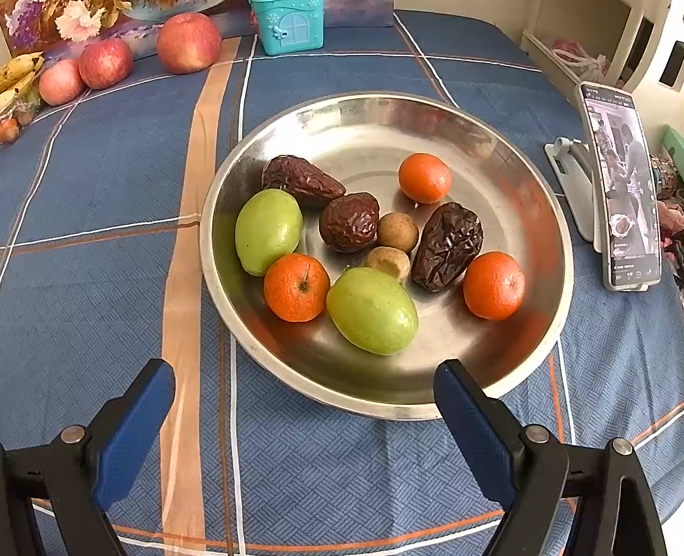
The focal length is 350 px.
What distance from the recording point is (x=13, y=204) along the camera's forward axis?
23.2cm

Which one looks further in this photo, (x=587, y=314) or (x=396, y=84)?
(x=396, y=84)

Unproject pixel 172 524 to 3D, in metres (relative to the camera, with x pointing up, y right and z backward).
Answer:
(-0.138, -0.088, -0.136)

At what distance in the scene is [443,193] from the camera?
217mm

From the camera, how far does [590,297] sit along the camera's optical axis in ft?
0.676

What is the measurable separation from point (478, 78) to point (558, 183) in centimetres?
16.0

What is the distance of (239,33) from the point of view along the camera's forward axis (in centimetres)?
35.8

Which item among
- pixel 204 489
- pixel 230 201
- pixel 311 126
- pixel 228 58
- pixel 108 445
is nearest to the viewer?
pixel 108 445

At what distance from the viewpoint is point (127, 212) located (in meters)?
0.227

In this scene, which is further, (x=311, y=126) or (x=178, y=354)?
(x=311, y=126)

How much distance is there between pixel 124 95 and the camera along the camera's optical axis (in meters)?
0.298

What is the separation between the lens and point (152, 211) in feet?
0.746

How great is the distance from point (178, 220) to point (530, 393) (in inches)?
10.28

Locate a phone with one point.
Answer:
(622,185)

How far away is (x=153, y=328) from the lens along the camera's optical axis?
0.618 ft

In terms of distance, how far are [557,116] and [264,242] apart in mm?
353

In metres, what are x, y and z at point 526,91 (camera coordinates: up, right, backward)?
(0.214, 0.226, -0.320)

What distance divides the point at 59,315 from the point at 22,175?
0.733ft
